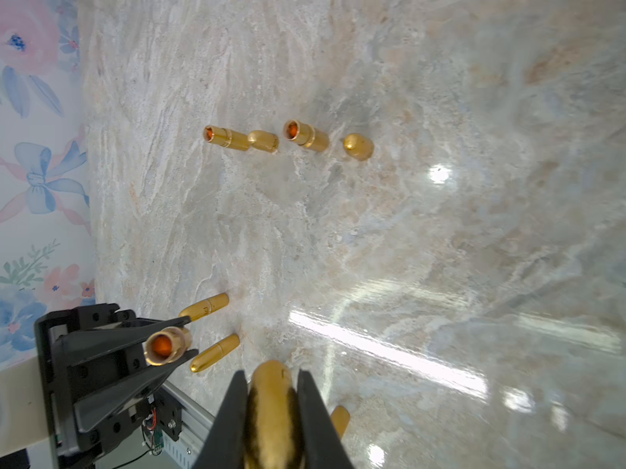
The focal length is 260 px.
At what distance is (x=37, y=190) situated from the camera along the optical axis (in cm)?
50.2

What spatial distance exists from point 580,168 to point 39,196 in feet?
2.759

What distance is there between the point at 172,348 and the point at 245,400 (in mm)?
121

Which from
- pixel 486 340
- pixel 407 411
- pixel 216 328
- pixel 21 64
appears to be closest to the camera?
pixel 486 340

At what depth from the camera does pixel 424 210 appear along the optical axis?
9.42 inches

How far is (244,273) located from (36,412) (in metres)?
0.215

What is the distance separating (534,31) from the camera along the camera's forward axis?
0.201 meters

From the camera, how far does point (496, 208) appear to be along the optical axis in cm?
21.9

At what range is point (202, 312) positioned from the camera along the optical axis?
0.315 meters

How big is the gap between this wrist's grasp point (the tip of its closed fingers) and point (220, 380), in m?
0.343

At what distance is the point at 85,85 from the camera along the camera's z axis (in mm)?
475

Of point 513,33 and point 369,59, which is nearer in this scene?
point 513,33

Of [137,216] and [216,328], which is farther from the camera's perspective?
[137,216]

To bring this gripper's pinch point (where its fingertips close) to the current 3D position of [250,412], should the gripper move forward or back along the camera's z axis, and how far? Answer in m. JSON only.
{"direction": "back", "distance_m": 0.024}

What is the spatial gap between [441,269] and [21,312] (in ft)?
2.658

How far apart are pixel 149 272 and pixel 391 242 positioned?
0.410 metres

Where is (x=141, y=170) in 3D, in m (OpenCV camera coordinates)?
(-0.295, -0.103, 0.413)

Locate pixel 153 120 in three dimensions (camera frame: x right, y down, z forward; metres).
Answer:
(-0.255, -0.169, 0.386)

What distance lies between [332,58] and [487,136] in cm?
14.9

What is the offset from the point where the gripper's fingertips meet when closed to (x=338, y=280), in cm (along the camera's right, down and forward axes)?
(3.7, -0.7, 18.5)

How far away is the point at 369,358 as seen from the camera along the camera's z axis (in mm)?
273

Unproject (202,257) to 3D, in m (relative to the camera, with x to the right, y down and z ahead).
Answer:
(-0.163, 0.032, 0.365)

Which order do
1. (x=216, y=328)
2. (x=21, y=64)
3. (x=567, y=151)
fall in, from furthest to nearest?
(x=21, y=64) > (x=216, y=328) > (x=567, y=151)

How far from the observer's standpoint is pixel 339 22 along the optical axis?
0.252 meters

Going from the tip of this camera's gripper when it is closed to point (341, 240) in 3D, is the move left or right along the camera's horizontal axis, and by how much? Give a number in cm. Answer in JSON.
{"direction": "right", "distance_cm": 4.0}

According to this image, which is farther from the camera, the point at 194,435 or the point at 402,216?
the point at 194,435

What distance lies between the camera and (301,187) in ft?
0.940
